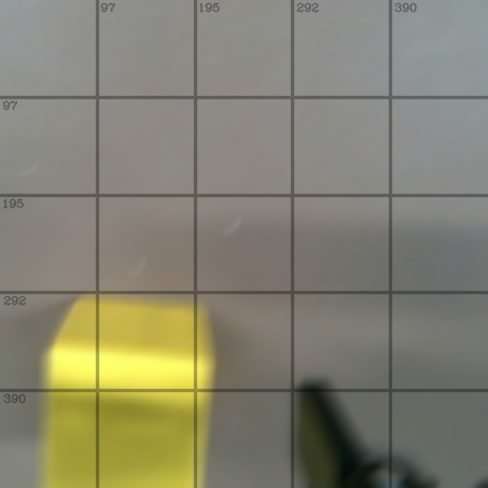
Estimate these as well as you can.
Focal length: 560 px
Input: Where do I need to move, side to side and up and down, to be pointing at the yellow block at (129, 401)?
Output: The lateral and vertical move bringing the gripper in line with the yellow block at (129, 401) is 0.2 centimeters left and 0.1 centimeters down.
